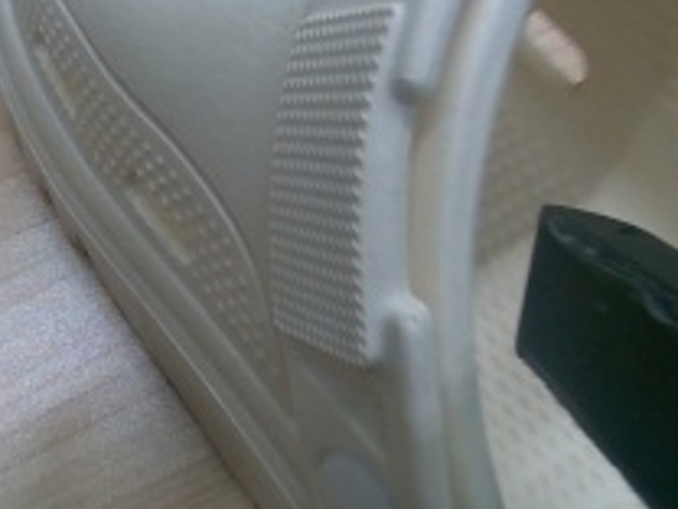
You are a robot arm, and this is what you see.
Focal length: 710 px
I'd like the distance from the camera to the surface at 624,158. I'd estimate 17.6 cm.
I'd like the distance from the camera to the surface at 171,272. I'd estimate 11.3 cm.
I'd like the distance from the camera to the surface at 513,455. I'd estimate 15.3 cm.
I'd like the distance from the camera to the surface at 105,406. I'd estimate 14.0 cm.
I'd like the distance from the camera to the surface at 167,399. I'd estimate 14.3 cm.
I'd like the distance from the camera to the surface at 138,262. I'd estimate 12.6 cm.
